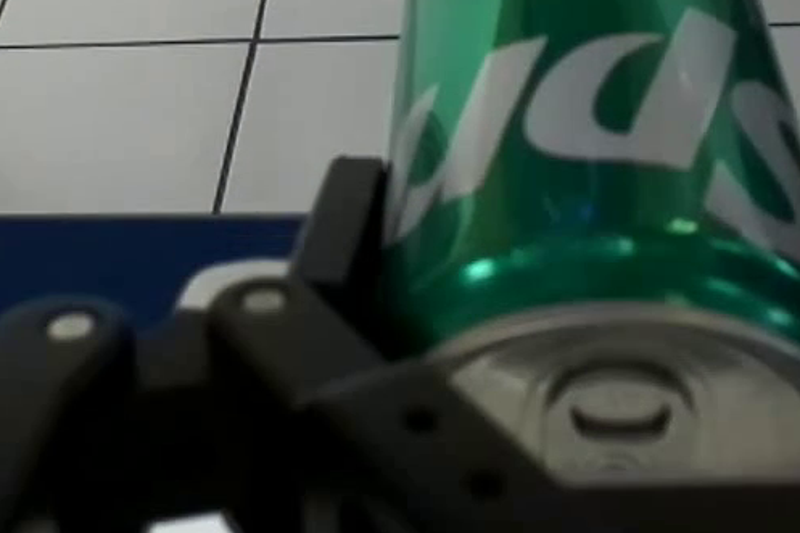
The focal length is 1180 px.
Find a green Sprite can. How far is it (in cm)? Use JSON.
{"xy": [609, 282], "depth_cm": 12.2}
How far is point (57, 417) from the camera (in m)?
0.103
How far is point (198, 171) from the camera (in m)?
0.758
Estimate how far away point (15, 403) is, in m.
0.105
